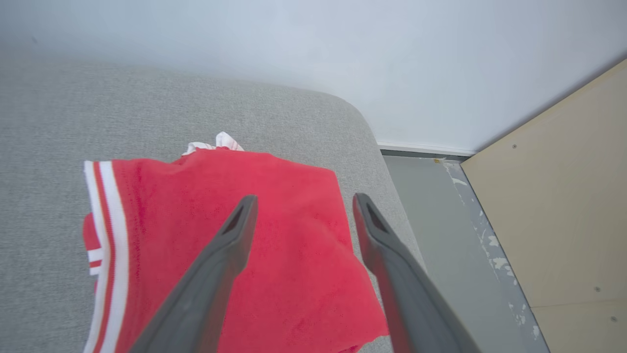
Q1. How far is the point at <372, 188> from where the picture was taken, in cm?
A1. From the viewpoint of this photo, the point at <372, 188> is 33.7 cm away.

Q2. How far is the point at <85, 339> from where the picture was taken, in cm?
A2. From the viewpoint of this photo, the point at <85, 339> is 15.4 cm away.

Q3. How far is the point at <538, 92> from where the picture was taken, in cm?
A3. From the viewpoint of this photo, the point at <538, 92> is 70.9 cm away.

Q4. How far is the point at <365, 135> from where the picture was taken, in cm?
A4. From the viewpoint of this photo, the point at <365, 135> is 41.5 cm away.

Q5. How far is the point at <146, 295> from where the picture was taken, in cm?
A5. From the viewpoint of this photo, the point at <146, 295> is 13.9 cm away.

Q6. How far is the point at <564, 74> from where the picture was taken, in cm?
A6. From the viewpoint of this photo, the point at <564, 74> is 65.1 cm away.

